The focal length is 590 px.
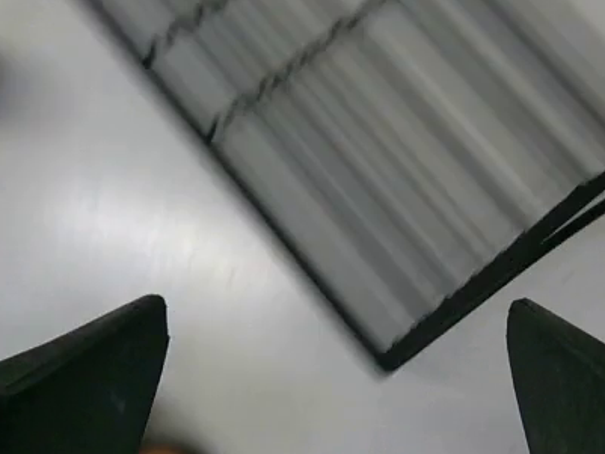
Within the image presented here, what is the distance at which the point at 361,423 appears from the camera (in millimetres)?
424

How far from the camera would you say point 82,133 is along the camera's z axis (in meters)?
0.487

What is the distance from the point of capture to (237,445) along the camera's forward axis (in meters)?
0.433

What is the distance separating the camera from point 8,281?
47.6 cm

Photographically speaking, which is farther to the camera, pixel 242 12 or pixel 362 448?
pixel 242 12

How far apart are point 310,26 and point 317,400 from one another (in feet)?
0.952

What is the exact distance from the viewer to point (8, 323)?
0.470 meters

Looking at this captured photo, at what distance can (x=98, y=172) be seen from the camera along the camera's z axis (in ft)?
1.575

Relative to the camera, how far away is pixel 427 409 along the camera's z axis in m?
0.419

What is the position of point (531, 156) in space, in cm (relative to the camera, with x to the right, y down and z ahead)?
(17.4, -5.4, 43.7)

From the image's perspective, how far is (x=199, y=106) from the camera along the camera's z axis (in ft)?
1.564

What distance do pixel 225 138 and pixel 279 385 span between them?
0.634 ft

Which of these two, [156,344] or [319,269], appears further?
[319,269]

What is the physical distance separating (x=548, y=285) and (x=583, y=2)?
228 mm

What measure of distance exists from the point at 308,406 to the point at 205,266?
0.130 metres

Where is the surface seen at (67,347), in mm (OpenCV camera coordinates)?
(-42, 22, 111)

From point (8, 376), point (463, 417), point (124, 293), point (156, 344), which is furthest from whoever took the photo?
point (124, 293)

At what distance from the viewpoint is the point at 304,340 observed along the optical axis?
439mm

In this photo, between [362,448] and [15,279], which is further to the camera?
[15,279]

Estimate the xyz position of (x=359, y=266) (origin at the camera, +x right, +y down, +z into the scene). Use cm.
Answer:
(4.3, 2.9, 44.1)

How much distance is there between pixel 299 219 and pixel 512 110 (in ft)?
0.603

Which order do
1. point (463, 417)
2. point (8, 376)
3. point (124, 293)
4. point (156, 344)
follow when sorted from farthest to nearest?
point (124, 293), point (463, 417), point (156, 344), point (8, 376)

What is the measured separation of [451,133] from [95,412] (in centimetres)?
38.3
